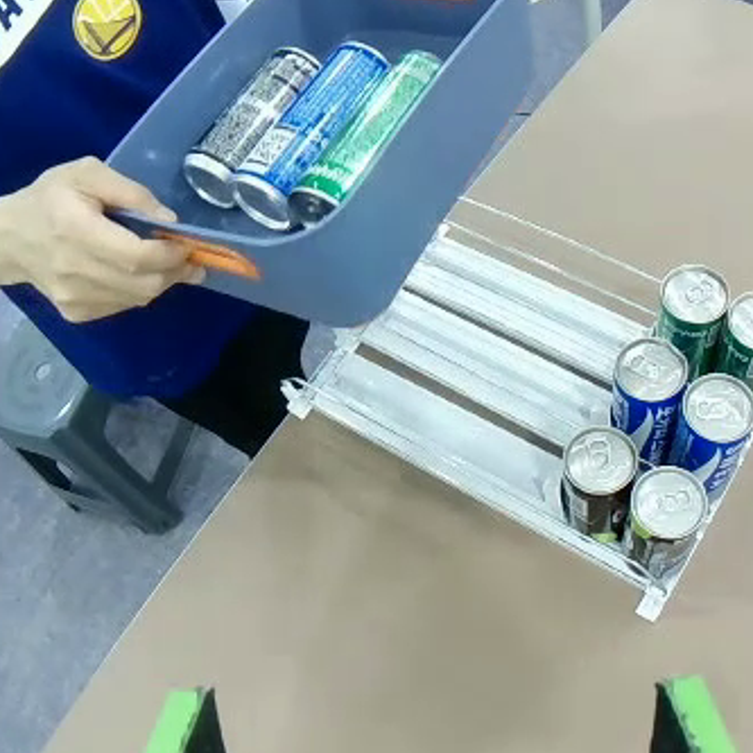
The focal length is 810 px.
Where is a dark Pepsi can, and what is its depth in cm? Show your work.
Location: (650, 376)
Endpoints: (614, 392), (676, 406)
Size in the image = √((676 - 614)² + (406 - 392)²) = 64 px
Actual size ≈ 4.4 cm
Distance from the camera = focal length × actual size / size in the image = 810 × 4.4 / 64 = 55.7 cm
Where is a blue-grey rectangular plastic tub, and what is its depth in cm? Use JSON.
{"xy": [338, 270], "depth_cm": 45.5}
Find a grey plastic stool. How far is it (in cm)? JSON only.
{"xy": [46, 414], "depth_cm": 139.0}
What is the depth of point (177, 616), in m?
0.690
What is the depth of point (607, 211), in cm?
78.5
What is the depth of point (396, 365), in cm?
75.2
